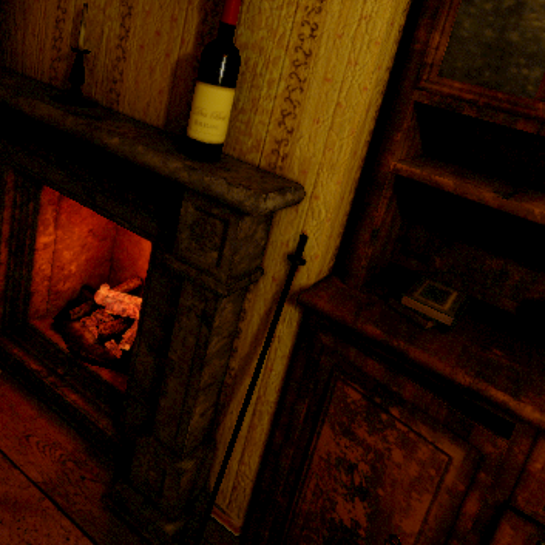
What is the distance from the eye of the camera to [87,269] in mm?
2501

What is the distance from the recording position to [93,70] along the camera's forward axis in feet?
5.41

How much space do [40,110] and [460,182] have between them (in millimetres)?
1270

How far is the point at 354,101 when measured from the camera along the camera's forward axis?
47.5 inches

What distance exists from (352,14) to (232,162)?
517 millimetres

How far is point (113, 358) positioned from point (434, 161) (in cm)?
155

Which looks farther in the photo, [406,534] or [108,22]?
[108,22]

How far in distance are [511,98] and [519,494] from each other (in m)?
0.93

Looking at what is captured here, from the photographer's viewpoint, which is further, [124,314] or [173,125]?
[124,314]

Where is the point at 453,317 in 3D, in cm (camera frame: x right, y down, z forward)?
(48, 11, 133)

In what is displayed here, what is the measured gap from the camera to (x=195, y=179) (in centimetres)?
125

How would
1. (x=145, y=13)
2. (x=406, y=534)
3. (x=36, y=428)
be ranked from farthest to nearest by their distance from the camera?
(x=36, y=428) → (x=145, y=13) → (x=406, y=534)

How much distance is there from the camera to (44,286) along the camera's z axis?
2308 millimetres

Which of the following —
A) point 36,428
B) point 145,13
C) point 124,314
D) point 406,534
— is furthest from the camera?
point 124,314

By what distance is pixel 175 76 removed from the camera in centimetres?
147

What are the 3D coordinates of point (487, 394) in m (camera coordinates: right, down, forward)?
(0.49, 0.27, 1.19)

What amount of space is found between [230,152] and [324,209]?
1.13 ft

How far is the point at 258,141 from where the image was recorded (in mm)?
1381

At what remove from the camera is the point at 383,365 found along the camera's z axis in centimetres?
129

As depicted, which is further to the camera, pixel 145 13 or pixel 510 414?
pixel 145 13

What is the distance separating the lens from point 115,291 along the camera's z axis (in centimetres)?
242

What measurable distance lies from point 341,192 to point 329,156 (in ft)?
0.35

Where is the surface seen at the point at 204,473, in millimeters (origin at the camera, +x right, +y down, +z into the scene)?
(-224, 648, 1807)
